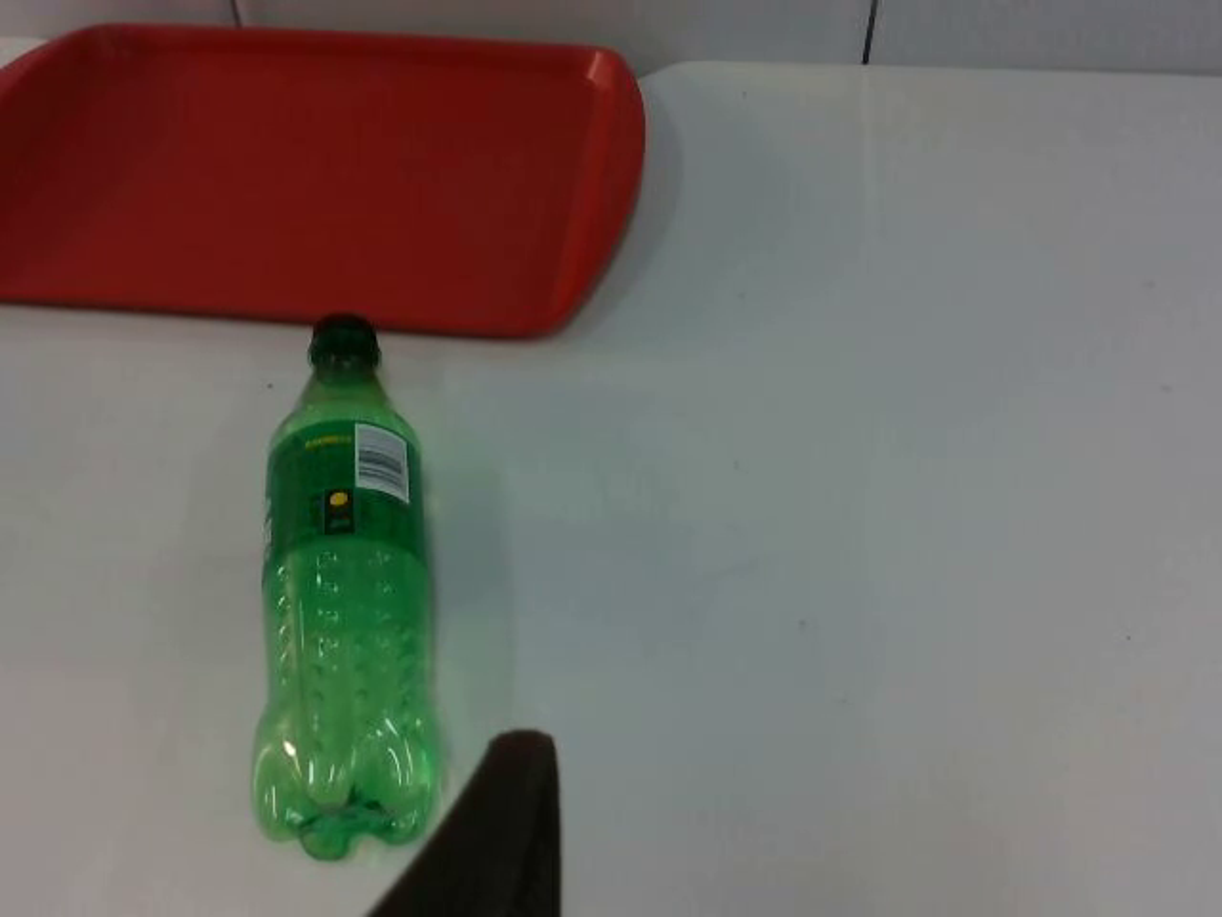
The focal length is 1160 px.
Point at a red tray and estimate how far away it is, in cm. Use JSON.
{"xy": [413, 182], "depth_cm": 65.5}
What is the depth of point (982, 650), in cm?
45.7
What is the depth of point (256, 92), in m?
0.717
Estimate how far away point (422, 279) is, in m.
0.600
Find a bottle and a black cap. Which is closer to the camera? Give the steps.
Bottle: at (346, 744), depth ≈ 38.8 cm
Black cap: at (346, 339), depth ≈ 51.7 cm
Comparison: 38.8 < 51.7
Answer: bottle
